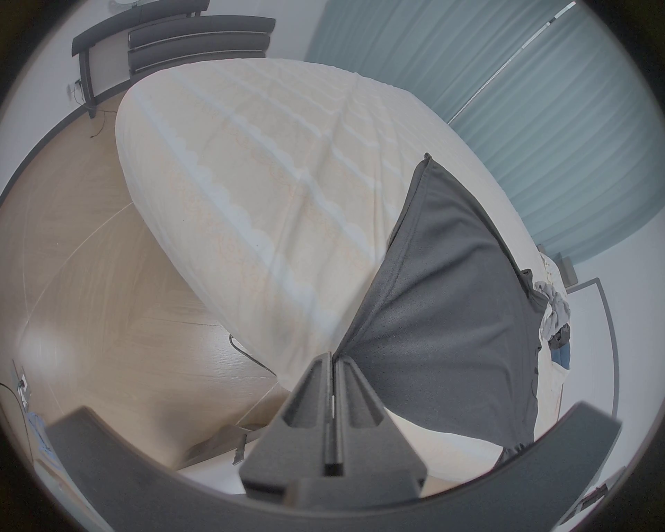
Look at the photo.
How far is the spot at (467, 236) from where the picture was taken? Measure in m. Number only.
0.212
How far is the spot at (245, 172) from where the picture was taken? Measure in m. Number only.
0.140
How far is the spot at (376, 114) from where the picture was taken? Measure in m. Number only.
0.315
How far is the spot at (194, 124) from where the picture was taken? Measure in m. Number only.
0.134
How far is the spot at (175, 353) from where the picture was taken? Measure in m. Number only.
0.361
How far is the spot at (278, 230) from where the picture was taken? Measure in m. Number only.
0.135
